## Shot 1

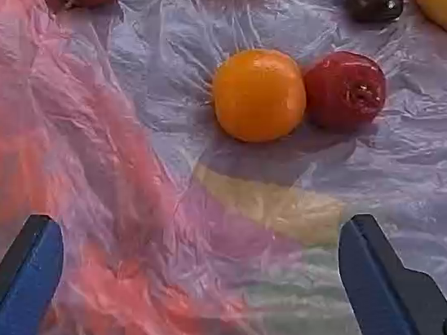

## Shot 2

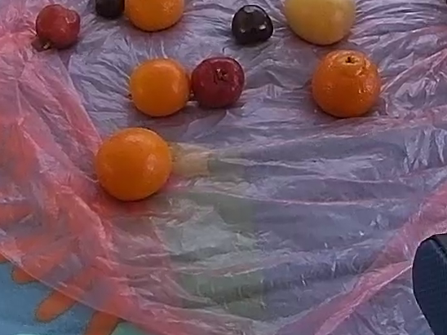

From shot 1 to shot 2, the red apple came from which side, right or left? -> right
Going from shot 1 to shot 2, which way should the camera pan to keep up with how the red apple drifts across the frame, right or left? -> left
